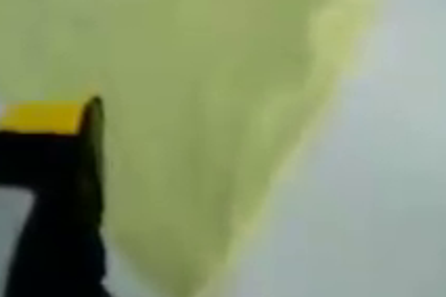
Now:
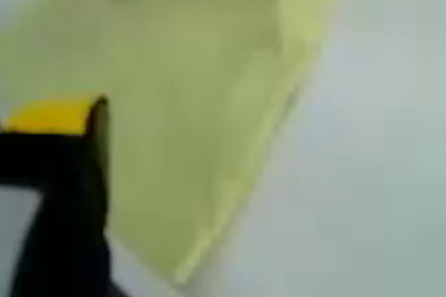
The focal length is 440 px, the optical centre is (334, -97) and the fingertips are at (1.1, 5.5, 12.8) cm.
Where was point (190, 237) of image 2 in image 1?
[199, 259]
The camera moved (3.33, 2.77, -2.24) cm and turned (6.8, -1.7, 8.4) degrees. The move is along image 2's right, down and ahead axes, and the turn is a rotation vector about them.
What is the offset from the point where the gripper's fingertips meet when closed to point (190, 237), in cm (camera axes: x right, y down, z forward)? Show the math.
Same point in image 1: (199, 259)
Lens distortion: too large to triangulate
Depth ~ 13.8 cm
Right of the camera ~ -6.0 cm
Down from the camera ~ 14.0 cm
Offset = (right, down, depth) - fingertips = (-6.0, 14.0, 13.8) - (1.1, 5.5, 12.8) = (-7.1, 8.5, 1.0) cm
Between the fingers? no
